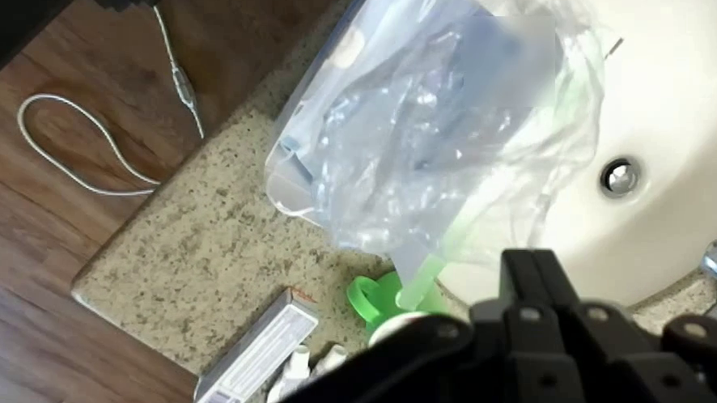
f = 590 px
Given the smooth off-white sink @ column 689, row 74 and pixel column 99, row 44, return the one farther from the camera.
pixel column 99, row 44
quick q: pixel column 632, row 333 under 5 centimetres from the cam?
No
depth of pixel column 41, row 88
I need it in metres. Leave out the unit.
1.255
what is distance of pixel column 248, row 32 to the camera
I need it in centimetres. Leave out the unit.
125.2
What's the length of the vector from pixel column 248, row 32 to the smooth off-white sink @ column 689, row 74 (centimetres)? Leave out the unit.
92.6
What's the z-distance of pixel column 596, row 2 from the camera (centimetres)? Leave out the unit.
48.1
